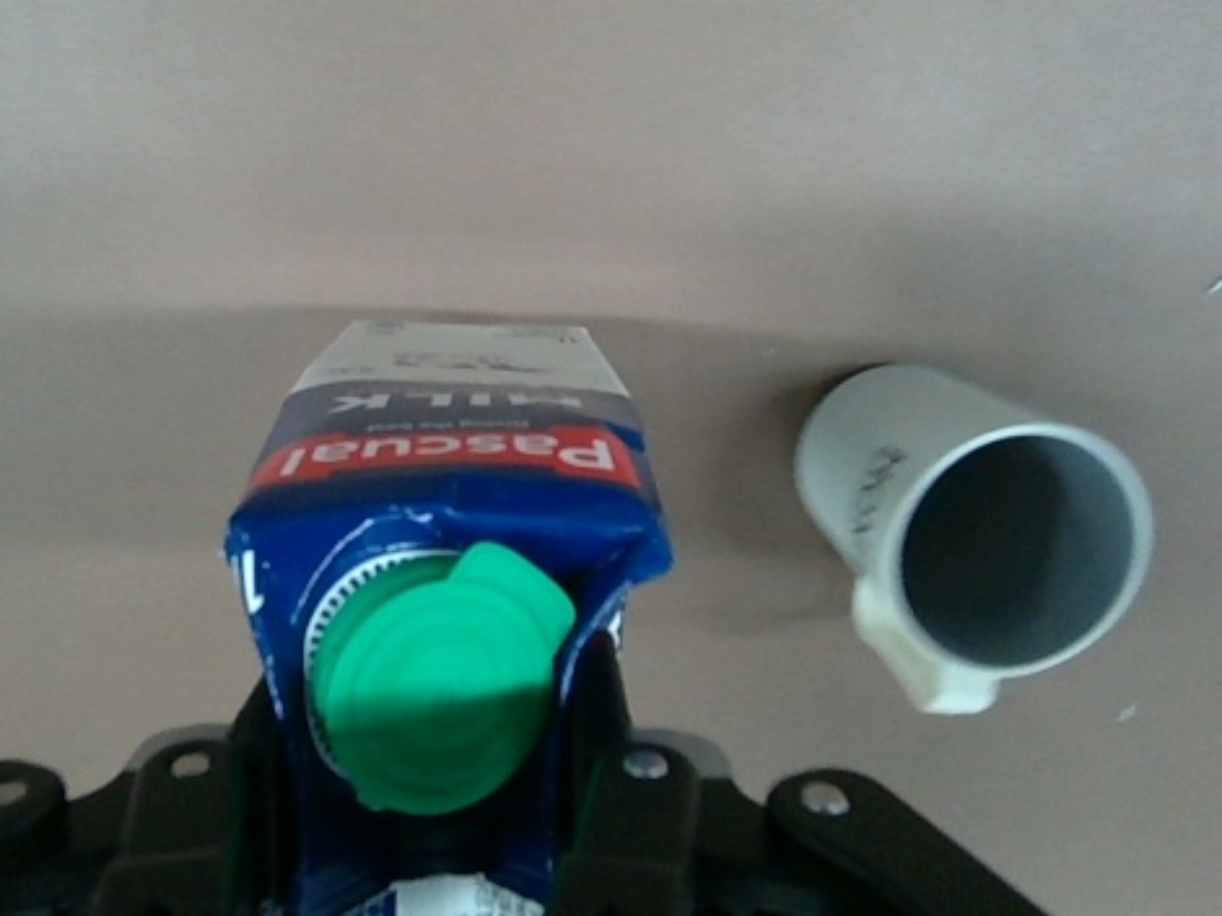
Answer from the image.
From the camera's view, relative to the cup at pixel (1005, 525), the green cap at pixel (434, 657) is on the left.
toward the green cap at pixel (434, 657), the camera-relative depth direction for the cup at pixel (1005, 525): closer
